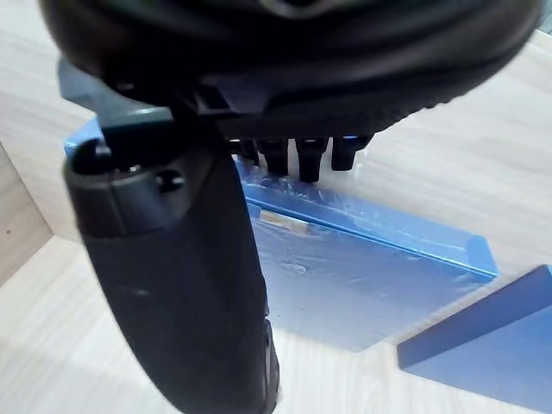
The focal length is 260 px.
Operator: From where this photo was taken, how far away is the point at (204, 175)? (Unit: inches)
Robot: About 2.1 in.
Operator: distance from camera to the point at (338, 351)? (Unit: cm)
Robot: About 33.0 cm.
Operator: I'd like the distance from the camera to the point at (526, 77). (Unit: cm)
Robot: About 12.8 cm.
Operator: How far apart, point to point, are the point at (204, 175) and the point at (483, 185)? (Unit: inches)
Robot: About 7.5 in.
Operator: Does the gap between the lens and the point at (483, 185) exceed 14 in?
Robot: No.
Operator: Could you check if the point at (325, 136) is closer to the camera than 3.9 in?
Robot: Yes.
